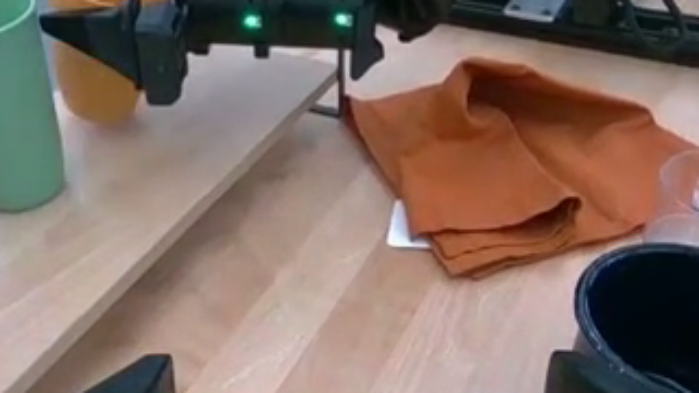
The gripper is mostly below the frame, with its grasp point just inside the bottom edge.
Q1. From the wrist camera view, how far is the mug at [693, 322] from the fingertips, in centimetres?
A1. Approximately 31.7cm.

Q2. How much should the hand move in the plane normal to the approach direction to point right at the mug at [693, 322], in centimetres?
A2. Right 19.2cm, then down 9.5cm.

